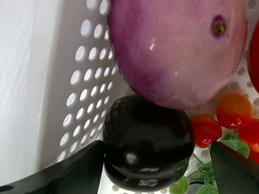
Operator: how far the white perforated basket seen at column 84, row 63 from gripper fingers
A: 49mm
B: 70mm
Robot: B
